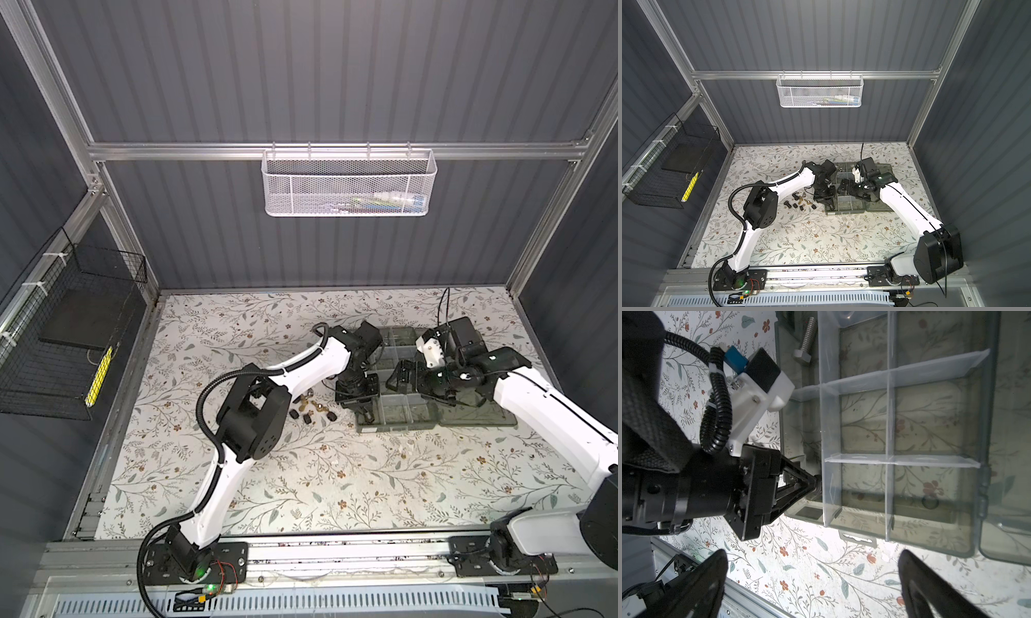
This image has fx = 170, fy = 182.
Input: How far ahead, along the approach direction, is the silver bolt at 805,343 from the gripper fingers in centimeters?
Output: About 21 cm
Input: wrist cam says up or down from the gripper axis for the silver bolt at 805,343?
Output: Up
